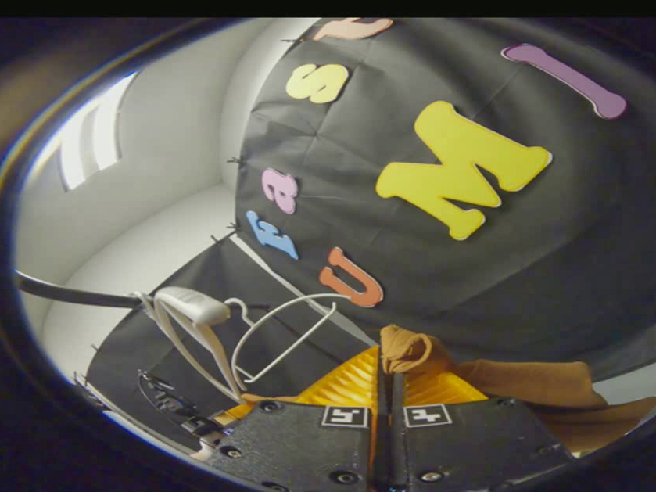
how much deeper in the frame is the spot at pixel (394,271) than the spot at pixel (486,256)
I need it in centimetres.
Answer:
about 22.1 centimetres
I'm trying to tell which is farther from the camera, the spot at pixel (541,308) or the spot at pixel (370,420).
Answer:
the spot at pixel (541,308)
Camera distance of the spot at pixel (435,407) (centimetres)?
Answer:
about 5.6 centimetres
How far away from the viewer does the spot at pixel (376,204) sit (centimetres)?
Answer:
about 63.5 centimetres
Depth of the spot at pixel (422,135) from the viewer (centimetres)?
Answer:
about 42.2 centimetres
